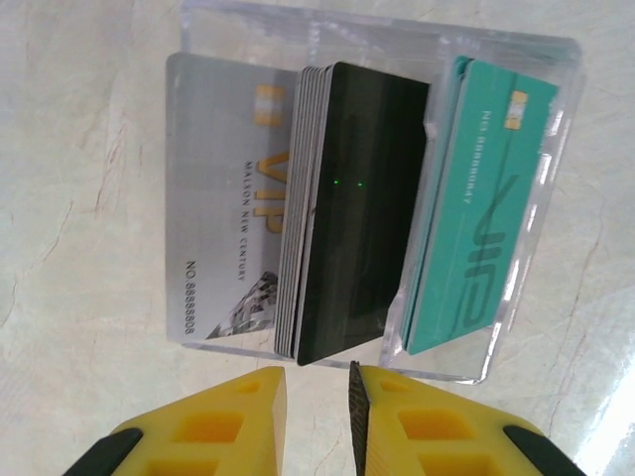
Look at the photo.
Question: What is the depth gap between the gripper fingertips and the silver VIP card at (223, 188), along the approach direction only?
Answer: 0.041 m in the pointing direction.

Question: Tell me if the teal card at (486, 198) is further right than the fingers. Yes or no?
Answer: Yes

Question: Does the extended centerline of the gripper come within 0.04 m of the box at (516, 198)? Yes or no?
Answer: No

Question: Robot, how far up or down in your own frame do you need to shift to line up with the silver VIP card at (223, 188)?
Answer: Nudge it 0.035 m up.

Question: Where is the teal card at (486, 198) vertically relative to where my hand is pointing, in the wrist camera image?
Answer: 0.030 m up relative to the gripper axis.

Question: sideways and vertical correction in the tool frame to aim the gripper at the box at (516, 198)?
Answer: The gripper should go 0.067 m right and 0.027 m up.

